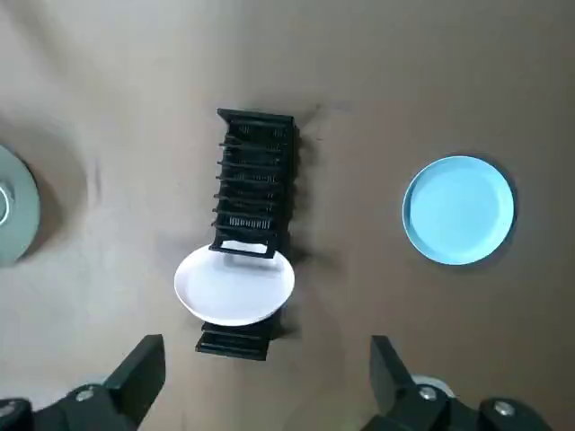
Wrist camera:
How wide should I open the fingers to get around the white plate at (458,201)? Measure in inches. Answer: About 7 inches across.
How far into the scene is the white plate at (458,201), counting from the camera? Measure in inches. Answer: 24 inches, roughly.
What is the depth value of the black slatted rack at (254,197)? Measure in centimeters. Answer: 58 centimeters or so.
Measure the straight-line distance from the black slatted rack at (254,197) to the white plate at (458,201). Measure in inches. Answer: Around 14 inches, point to point.
